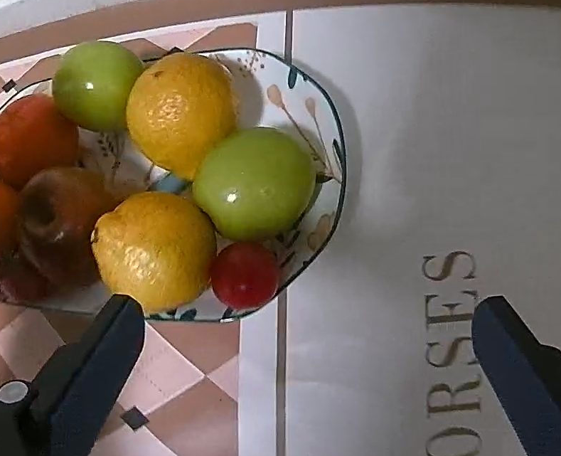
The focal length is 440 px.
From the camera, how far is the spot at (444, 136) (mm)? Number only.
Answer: 240
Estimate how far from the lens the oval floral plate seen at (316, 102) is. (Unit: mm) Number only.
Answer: 231
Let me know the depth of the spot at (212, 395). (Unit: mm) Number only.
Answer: 224
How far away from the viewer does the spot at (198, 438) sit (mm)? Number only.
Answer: 219
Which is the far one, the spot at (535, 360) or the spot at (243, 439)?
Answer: spot at (243, 439)
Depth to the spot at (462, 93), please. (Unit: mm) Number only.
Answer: 245
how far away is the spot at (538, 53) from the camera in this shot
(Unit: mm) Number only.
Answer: 243
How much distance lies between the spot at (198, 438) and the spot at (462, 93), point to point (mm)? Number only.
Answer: 253
